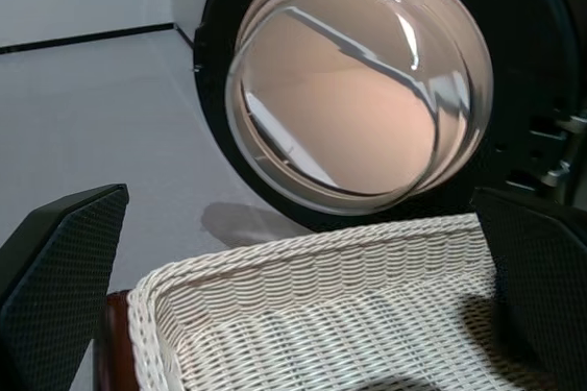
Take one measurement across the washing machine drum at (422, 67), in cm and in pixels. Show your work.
True size ≈ 39.6 cm
Edge pixels: (195, 67), (579, 67)
Apparent size = 579 - 195 = 384 px
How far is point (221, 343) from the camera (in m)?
0.31
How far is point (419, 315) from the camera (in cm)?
35.4
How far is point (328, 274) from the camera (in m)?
0.33
